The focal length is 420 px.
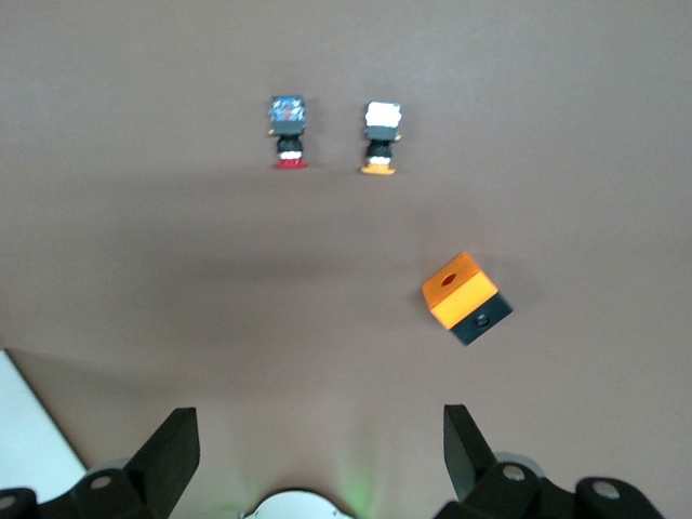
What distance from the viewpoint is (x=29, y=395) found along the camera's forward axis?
592 millimetres

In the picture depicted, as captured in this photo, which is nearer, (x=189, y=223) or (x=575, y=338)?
(x=189, y=223)

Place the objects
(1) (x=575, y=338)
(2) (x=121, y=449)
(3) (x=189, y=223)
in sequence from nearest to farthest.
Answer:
(3) (x=189, y=223) → (1) (x=575, y=338) → (2) (x=121, y=449)

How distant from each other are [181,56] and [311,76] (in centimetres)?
14.5

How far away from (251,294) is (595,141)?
0.460 metres

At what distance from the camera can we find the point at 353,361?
586 millimetres

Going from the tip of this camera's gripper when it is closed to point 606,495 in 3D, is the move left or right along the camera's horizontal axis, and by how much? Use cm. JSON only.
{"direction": "right", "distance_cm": 6.8}

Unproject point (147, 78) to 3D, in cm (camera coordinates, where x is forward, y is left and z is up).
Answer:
(46.6, 22.6, 20.5)

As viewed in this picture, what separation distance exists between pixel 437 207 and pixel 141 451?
0.443m

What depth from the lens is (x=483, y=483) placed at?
103 millimetres

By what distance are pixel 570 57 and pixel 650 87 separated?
0.098 metres

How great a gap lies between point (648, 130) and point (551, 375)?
0.338 metres

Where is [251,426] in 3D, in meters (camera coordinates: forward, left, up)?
(0.625, 0.146, -0.248)

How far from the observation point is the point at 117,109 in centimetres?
47.7

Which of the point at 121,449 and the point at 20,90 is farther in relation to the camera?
the point at 121,449

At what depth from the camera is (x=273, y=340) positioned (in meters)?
0.575

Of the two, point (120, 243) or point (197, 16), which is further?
point (120, 243)

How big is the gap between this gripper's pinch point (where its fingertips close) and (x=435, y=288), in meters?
0.368

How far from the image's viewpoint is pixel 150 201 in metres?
0.513

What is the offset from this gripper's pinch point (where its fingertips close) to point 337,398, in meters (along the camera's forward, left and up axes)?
(0.443, 0.005, -0.140)

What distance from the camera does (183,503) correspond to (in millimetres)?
676

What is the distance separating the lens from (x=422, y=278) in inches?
21.40

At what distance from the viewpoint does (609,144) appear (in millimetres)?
484

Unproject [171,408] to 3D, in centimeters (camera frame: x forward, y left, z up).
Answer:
(61.4, 26.2, -21.7)

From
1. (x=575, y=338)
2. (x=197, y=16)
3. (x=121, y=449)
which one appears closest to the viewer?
(x=197, y=16)

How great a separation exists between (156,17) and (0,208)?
30.8 cm

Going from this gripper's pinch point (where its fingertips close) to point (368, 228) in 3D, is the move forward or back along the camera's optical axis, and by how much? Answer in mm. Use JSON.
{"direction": "forward", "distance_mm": 359}
